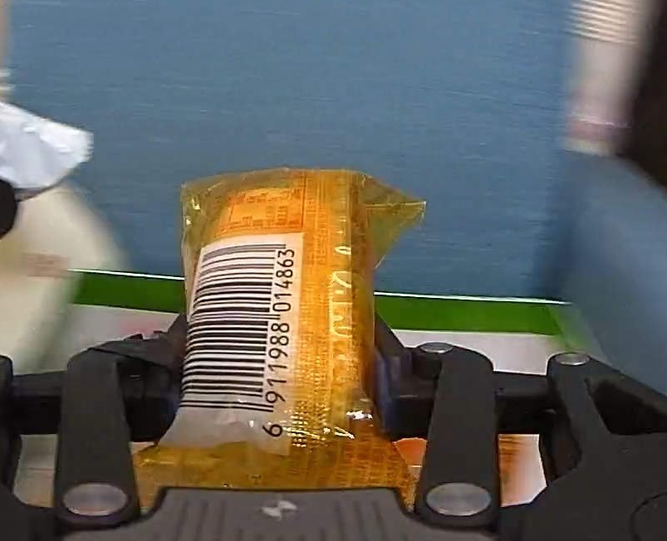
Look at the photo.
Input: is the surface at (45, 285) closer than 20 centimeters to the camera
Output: nope
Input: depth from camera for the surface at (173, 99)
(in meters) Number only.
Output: 0.315
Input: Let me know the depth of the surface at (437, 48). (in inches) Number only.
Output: 12.9
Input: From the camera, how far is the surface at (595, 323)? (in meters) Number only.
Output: 0.326
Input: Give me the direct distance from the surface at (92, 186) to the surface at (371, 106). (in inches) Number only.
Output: 6.2
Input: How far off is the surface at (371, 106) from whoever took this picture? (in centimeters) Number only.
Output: 32.6
